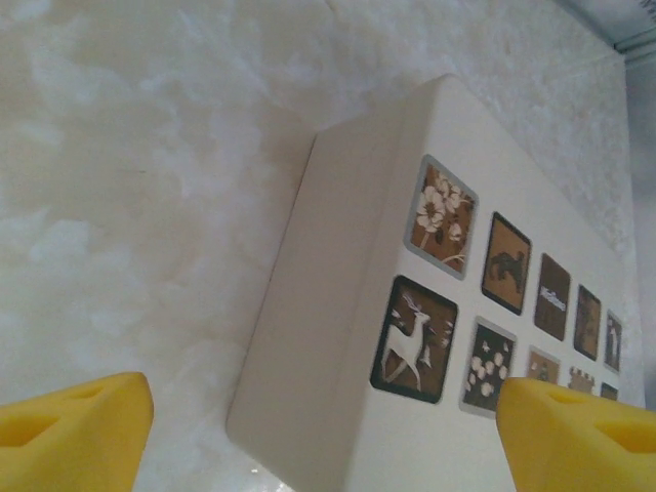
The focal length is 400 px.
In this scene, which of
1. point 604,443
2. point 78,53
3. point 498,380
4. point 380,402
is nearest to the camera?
point 604,443

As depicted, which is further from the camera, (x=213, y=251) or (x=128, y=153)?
(x=213, y=251)

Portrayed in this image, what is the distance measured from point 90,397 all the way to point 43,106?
0.12 m

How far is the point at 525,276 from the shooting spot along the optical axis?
0.637 feet

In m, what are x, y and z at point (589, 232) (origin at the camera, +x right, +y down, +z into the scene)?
(0.169, -0.011, 0.251)

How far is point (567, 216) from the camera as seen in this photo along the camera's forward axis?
9.04 inches

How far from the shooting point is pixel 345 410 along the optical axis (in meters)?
0.13

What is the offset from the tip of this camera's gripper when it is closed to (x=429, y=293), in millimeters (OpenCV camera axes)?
(39, -18, 55)

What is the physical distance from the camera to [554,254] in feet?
0.71

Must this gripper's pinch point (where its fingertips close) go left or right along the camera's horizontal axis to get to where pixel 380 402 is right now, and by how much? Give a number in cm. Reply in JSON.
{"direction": "right", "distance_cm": 1.9}

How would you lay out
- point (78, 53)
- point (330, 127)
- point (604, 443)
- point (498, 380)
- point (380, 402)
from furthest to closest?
point (330, 127)
point (498, 380)
point (78, 53)
point (380, 402)
point (604, 443)

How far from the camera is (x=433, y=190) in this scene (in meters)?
0.15

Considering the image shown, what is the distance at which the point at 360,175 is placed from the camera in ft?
0.58

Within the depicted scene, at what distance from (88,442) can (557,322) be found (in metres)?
0.22

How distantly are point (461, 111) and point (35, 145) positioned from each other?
16.5cm

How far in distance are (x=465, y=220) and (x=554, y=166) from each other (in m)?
0.33

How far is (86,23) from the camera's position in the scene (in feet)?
0.52

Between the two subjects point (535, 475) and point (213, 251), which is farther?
point (213, 251)

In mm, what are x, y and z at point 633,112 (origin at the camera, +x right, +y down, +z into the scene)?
(512, -224, 652)

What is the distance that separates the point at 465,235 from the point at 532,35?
360 millimetres

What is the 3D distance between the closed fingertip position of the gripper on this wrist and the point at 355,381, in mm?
44

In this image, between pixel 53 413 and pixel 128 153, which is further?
pixel 128 153

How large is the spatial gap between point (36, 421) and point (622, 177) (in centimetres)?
71.4

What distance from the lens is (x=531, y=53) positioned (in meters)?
0.40

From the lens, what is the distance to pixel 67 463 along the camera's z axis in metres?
0.07

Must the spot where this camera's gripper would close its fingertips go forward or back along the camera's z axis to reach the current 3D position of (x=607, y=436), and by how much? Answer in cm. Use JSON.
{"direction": "back", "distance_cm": 2.8}

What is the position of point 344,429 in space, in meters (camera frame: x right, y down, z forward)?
(0.008, 0.059, 0.131)
